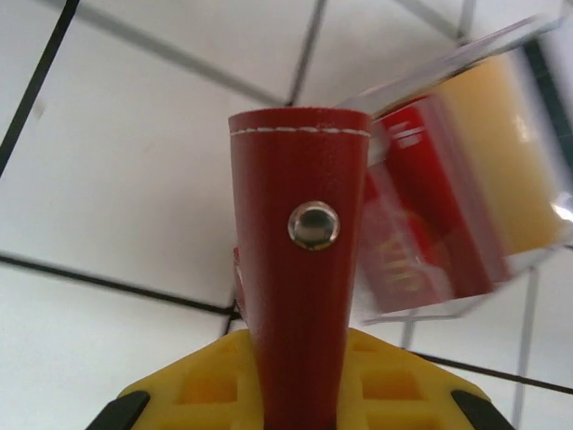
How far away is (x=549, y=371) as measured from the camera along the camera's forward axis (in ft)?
0.806

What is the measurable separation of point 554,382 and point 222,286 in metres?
0.243

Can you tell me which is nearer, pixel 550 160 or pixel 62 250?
pixel 62 250

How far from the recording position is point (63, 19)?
14.4cm

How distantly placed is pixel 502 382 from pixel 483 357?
0.024 metres

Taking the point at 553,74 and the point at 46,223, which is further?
the point at 553,74

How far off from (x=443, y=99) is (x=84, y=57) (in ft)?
0.477

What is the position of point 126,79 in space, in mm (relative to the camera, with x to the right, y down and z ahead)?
(-66, -56, 152)

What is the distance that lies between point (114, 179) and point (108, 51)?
5.3 cm

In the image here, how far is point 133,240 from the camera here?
0.147 meters

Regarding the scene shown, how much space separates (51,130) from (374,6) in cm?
17.9

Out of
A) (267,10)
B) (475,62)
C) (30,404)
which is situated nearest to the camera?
(30,404)

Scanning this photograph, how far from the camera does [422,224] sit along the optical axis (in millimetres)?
155

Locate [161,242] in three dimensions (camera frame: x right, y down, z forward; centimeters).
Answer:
(-5.2, 1.1, 15.2)

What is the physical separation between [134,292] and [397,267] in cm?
11.2

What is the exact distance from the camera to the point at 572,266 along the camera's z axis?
0.266 m

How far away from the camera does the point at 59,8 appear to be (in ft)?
0.471

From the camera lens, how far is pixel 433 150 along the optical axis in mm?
148

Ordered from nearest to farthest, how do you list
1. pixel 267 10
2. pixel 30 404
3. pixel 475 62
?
pixel 30 404 < pixel 475 62 < pixel 267 10

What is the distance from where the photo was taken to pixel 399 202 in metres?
0.156

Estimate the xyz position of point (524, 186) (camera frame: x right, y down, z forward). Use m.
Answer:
(0.103, -0.012, 0.157)

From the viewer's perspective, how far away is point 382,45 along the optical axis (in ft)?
0.687

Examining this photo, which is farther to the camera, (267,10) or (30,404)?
(267,10)
